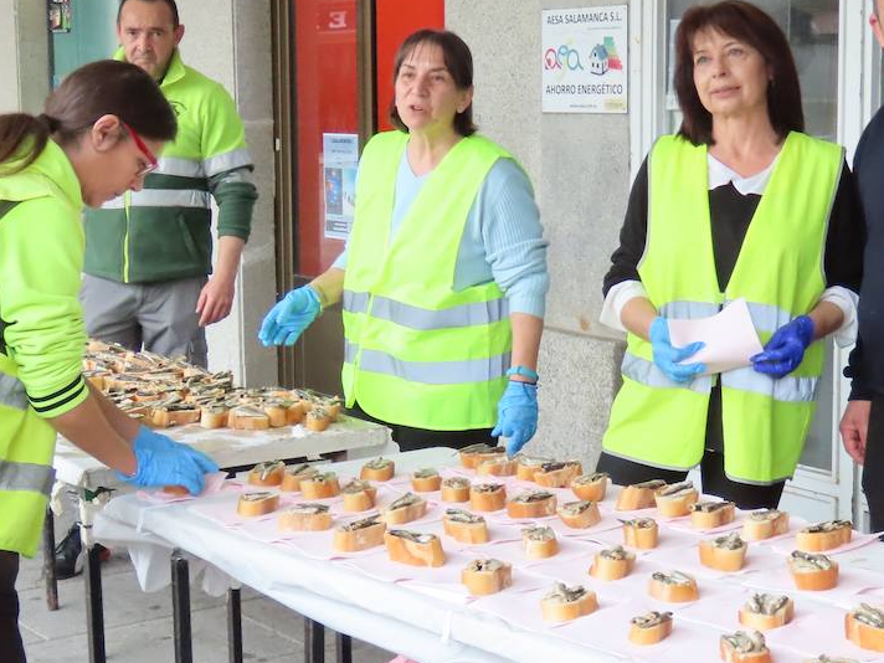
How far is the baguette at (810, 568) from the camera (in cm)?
245.1
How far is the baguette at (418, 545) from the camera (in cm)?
262.3
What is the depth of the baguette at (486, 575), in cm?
245.5
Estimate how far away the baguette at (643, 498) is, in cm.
292.6
